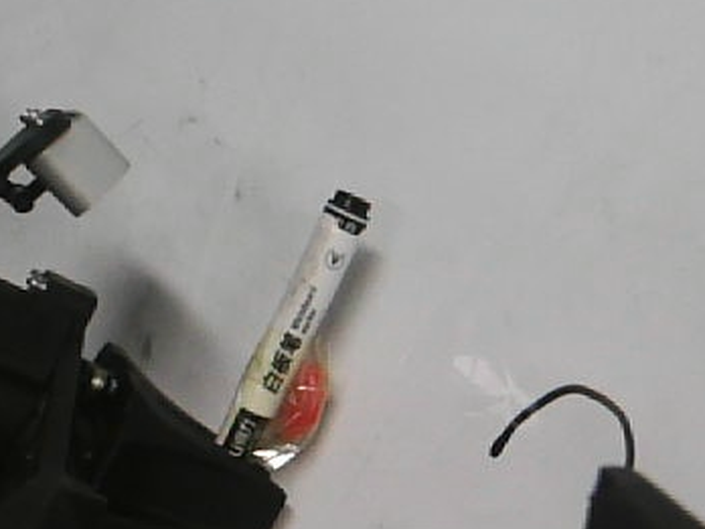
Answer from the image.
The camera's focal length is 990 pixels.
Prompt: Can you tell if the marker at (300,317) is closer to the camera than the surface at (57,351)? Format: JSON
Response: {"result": false}

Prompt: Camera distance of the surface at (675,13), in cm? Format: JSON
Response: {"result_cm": 30.6}

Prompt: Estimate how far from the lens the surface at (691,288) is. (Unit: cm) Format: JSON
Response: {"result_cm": 28.0}

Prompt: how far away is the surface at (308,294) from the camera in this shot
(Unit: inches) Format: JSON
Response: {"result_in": 13.0}

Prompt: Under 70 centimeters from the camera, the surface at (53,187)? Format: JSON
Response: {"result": true}

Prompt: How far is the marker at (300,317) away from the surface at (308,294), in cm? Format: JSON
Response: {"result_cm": 0.8}

